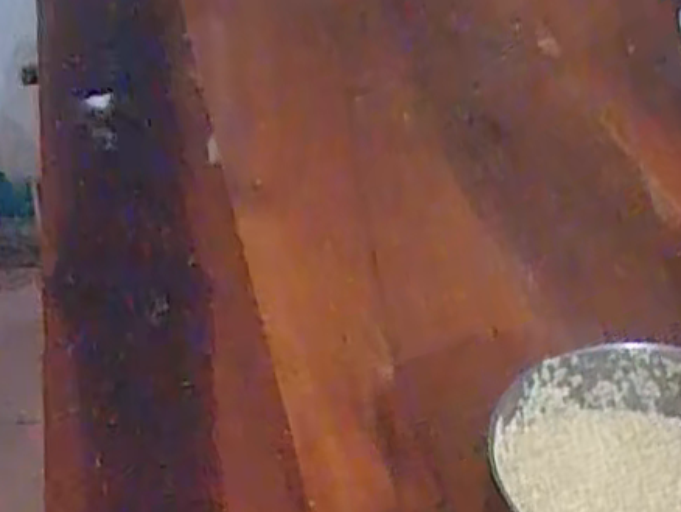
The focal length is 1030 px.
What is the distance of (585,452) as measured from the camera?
0.456 metres

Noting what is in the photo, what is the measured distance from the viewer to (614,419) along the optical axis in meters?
0.477

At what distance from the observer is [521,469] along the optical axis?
1.424 feet

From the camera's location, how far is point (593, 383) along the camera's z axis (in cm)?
47.2

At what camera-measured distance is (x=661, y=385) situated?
1.545ft

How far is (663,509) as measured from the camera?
425 mm

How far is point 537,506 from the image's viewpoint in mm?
416

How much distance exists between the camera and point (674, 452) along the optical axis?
18.02 inches
